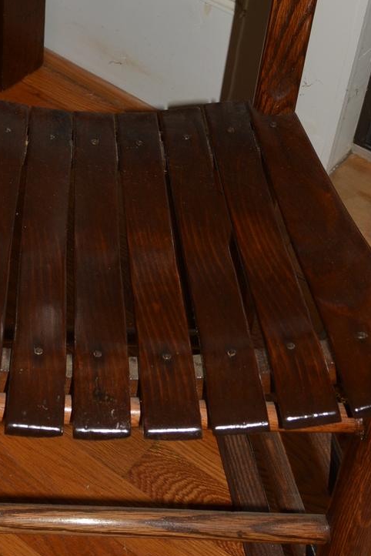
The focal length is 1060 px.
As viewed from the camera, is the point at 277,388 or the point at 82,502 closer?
the point at 277,388

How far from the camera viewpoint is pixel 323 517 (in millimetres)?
943

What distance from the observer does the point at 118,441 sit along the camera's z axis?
1.32 metres

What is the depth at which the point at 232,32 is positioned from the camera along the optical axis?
4.96ft

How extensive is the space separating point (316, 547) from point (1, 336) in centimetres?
37

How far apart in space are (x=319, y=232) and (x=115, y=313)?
0.20 meters

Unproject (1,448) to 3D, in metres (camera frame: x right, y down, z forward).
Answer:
(-0.22, 0.20, 1.28)

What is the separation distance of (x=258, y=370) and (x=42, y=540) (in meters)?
0.49

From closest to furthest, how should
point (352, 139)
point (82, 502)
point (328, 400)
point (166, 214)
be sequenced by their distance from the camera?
point (328, 400), point (166, 214), point (82, 502), point (352, 139)

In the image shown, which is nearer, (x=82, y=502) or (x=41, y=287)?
(x=41, y=287)

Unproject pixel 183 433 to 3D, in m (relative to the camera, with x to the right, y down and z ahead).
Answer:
(0.00, 0.11, 0.78)

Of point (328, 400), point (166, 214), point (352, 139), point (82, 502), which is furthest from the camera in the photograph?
point (352, 139)

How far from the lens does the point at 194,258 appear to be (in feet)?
2.98

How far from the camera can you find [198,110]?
1070 mm

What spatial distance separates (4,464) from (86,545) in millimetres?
136

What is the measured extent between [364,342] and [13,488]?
1.80 ft

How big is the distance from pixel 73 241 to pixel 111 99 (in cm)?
79

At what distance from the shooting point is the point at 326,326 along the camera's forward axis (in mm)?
864

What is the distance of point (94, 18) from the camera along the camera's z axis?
5.42 ft

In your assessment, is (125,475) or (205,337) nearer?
(205,337)

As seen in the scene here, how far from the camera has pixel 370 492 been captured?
0.89 meters

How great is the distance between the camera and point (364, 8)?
136cm

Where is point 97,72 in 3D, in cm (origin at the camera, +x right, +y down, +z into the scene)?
(-14, -34, 171)
